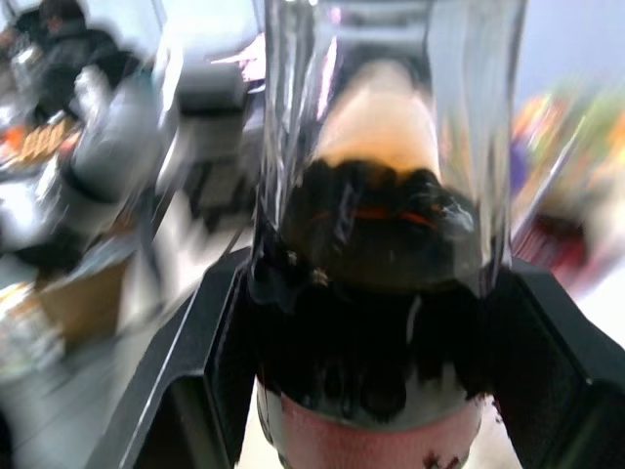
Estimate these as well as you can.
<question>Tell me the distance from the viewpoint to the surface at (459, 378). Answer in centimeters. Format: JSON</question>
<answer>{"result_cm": 6.7}</answer>
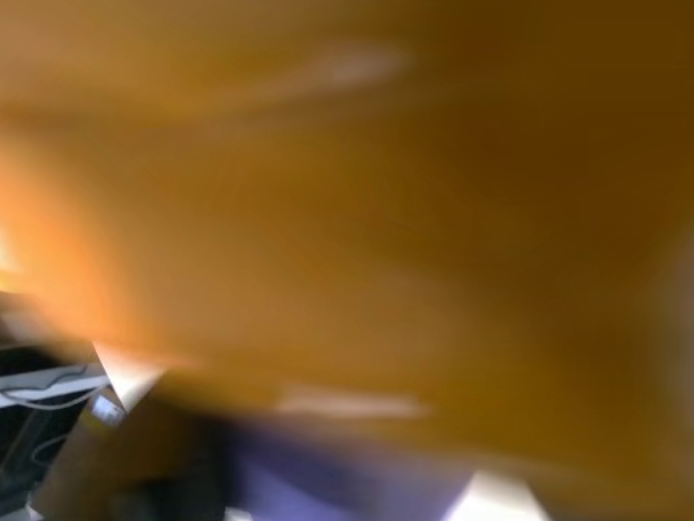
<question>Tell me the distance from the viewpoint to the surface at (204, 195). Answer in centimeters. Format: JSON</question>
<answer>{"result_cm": 9.5}</answer>
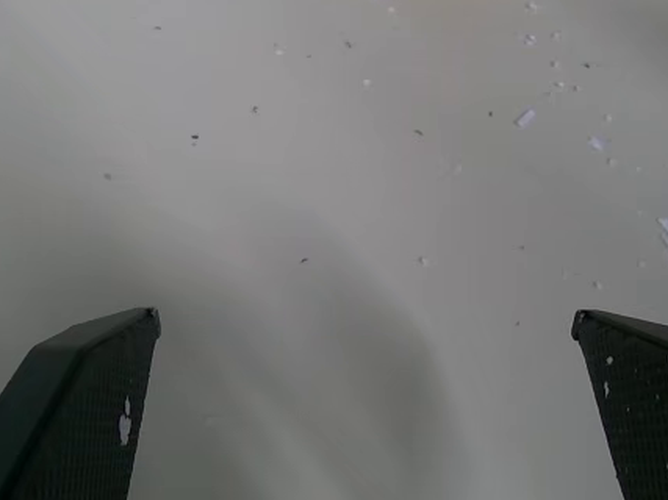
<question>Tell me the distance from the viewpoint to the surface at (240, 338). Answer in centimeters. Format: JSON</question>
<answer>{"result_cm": 13.8}</answer>
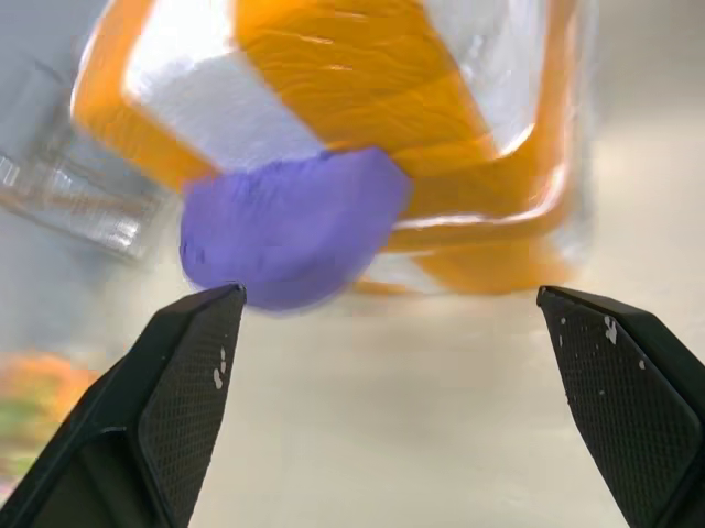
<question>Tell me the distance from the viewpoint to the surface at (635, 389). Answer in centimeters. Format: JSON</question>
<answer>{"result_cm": 7.0}</answer>
